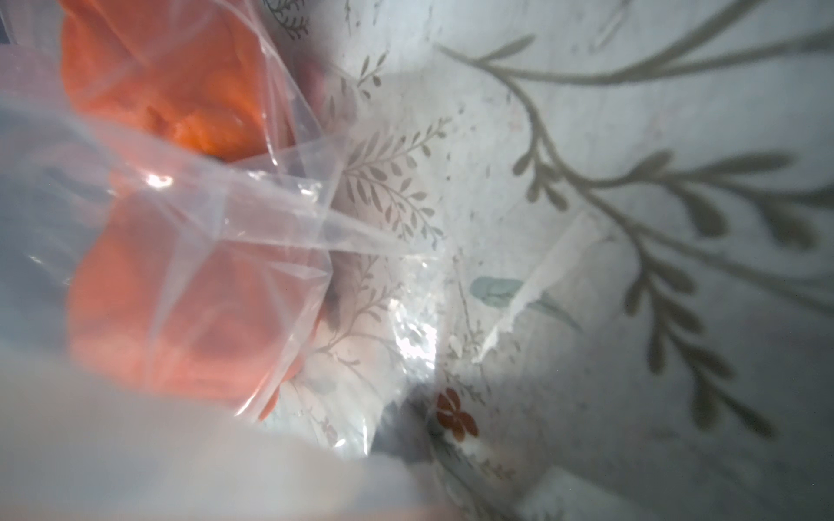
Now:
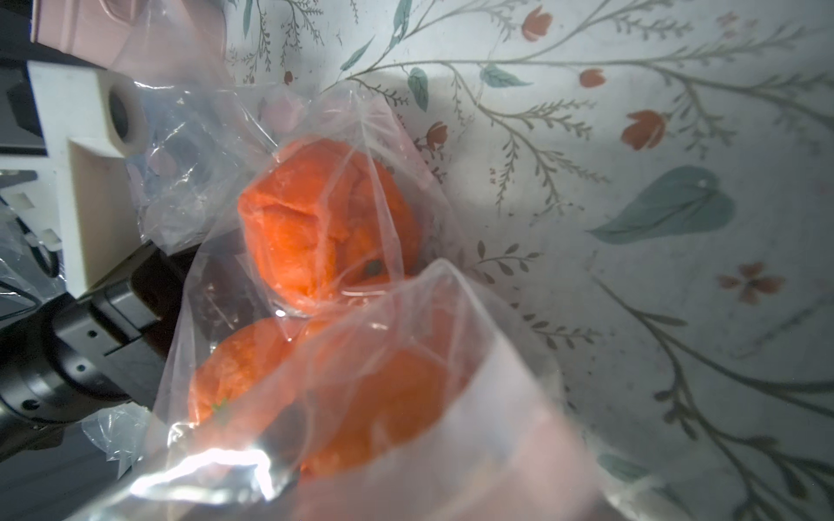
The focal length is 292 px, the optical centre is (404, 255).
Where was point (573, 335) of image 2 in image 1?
[427, 138]
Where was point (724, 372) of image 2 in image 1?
[587, 81]
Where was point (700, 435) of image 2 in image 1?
[570, 198]
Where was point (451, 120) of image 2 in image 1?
out of view
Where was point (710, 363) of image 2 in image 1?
[569, 79]
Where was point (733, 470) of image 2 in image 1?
[616, 232]
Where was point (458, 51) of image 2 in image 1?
out of view
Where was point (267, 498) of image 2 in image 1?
moved
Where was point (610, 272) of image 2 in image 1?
[448, 23]
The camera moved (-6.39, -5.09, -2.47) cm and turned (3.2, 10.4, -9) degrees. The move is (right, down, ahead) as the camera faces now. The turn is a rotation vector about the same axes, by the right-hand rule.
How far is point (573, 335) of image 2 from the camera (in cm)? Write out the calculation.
In image 1: (427, 138)
Lens distortion: small
Corrected for the turn = (427, 138) rotated by (-3.2, -10.4, 9) degrees = (391, 158)
Parallax in x = 391 − 573 = -182 px
Pixels from centre = 391 − 404 = -13 px
Depth = (focal length × move right − pixels from centre × move ahead) / parallax = (292 × (-6.39) − (-13) × (-2.47)) / (-182) = (-1865.88 − 32.11) / (-182) = -1897.99 / (-182) = 10.4 cm
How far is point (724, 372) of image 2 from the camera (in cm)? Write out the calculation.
In image 1: (587, 81)
Lens distortion: small, but non-square pixels can throw off triangulation
Depth by eye ≈ 8.1 cm
